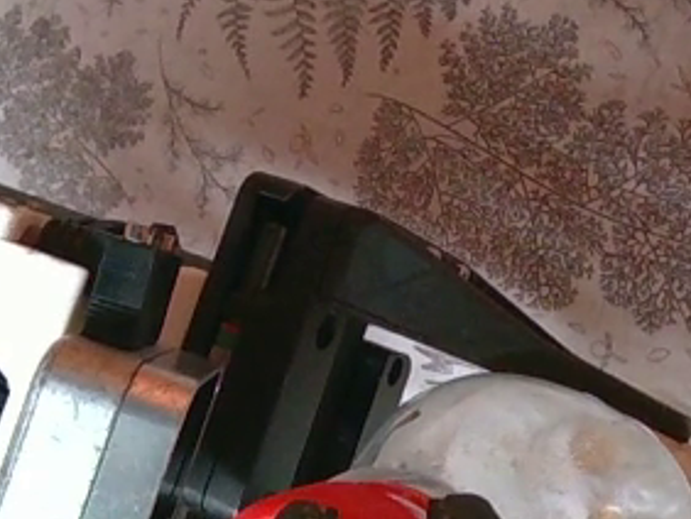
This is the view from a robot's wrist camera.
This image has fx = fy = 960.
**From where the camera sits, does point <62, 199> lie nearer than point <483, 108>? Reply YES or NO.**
NO.

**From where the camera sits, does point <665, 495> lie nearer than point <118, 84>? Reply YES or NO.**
YES.

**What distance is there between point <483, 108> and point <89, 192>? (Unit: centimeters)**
That's roughly 19.0 cm.

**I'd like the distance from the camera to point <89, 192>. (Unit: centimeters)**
I'd say 44.0 cm.

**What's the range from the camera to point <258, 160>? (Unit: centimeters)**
Looks like 40.1 cm.

